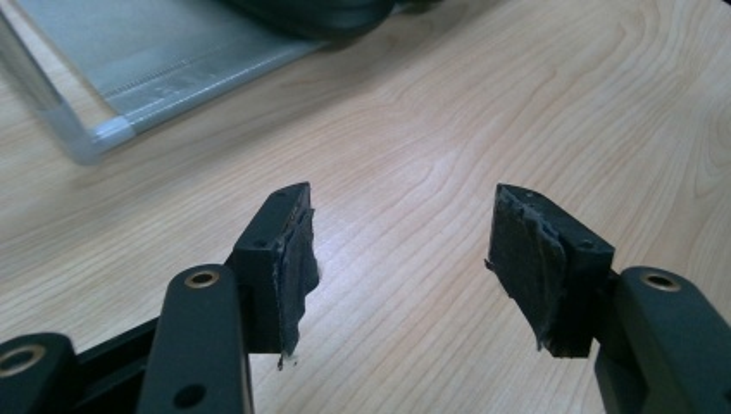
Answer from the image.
- Given pixel (680, 378) and pixel (500, 371), return the one farther from the camera.
A: pixel (680, 378)
B: pixel (500, 371)
- B
- I'm trying to figure out if pixel (109, 125) or pixel (576, 344) is closer to the camera. Which?
A: pixel (576, 344)
B: pixel (109, 125)
- A
- Can you tell how far pixel (152, 111) is from the camera?
A: 18.2cm
B: 4.8cm
C: 2.5cm
D: 9.3cm
- A
- Please tell me the depth of pixel (364, 171) as seen from the camera.
A: 32.0cm
B: 20.2cm
- B
- Could you tell me how far apart pixel (680, 378) and pixel (500, 371) really are?
A: 50.8cm
B: 25.2cm
C: 12.5cm
- C
- What depth does the camera see pixel (454, 152) at?
A: 83.2cm
B: 11.5cm
C: 43.0cm
D: 22.2cm
- D
- How far off is pixel (152, 111) from pixel (109, 125)?
- 2.0cm.
